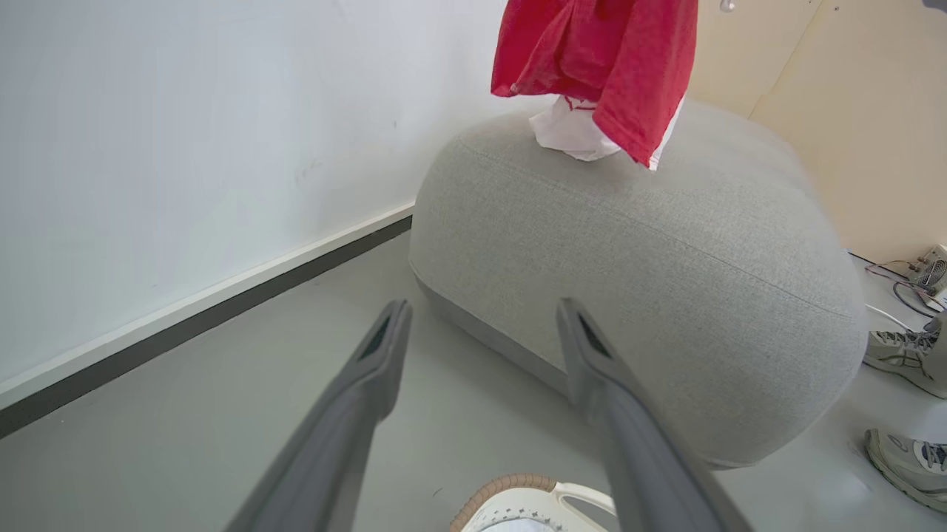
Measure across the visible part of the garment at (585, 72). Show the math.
Actual size: about 20.2 cm
Edges: (494, 61), (686, 86)
Size in the image = sqrt((686 - 494)^2 + (86 - 61)^2) = 194 px
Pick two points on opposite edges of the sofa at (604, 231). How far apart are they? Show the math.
Actual size: about 52.0 cm
Edges: (440, 151), (862, 357)
Size in the image = sqrt((862 - 440)^2 + (357 - 151)^2) = 470 px
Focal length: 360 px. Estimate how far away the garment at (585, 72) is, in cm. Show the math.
Depth = focal length * actual size / size in the image = 360 * 20.2 / 194 = 37.5 cm
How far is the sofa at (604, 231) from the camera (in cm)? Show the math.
Depth = focal length * actual size / size in the image = 360 * 52.0 / 470 = 39.8 cm
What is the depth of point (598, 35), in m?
0.35
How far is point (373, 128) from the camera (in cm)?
63.0
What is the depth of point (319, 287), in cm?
65.5
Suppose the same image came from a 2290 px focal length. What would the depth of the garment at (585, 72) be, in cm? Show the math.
Depth = focal length * actual size / size in the image = 2290 * 20.2 / 194 = 238.4 cm
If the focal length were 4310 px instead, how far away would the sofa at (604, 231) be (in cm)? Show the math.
Depth = focal length * actual size / size in the image = 4310 * 52.0 / 470 = 476.9 cm
